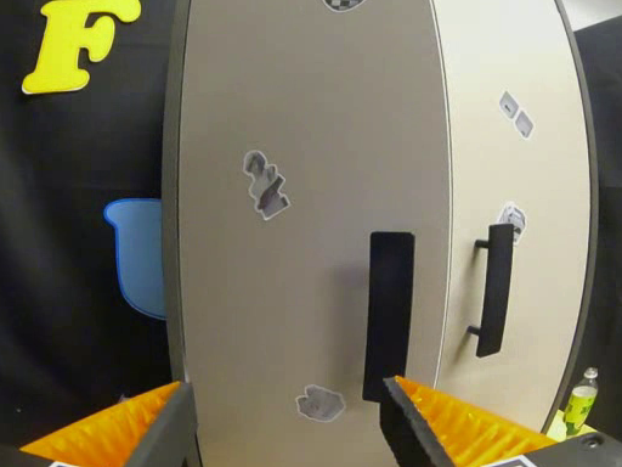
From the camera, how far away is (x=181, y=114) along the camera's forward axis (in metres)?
0.355

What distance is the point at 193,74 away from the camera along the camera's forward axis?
1.141ft

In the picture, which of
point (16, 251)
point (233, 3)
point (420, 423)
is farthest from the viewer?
point (16, 251)

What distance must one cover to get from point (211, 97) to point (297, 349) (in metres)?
0.277

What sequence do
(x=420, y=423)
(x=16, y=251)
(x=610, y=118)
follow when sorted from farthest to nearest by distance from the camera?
(x=610, y=118) → (x=16, y=251) → (x=420, y=423)

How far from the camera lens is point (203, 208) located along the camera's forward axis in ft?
1.153

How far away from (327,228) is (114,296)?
0.715 m

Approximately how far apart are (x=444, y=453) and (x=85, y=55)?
40.58 inches

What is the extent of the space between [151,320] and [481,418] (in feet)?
2.905

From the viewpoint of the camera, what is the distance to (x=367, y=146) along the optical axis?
0.294 metres

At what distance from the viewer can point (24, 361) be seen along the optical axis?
71.7 cm

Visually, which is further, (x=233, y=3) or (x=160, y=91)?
(x=160, y=91)

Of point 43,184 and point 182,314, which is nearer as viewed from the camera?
point 182,314

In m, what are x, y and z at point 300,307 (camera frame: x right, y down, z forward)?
(-0.008, 0.072, 0.326)

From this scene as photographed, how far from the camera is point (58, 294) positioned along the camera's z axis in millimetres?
763

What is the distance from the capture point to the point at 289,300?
330 mm

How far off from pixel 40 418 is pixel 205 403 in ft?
2.553

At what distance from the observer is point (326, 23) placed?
11.56 inches

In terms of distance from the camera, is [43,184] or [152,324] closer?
[43,184]

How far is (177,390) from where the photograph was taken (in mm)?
140

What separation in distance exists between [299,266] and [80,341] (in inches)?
30.09

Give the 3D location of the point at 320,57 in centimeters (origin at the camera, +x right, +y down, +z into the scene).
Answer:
(1.0, -16.9, 30.0)

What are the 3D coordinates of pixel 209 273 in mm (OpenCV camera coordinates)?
(-95, 43, 355)
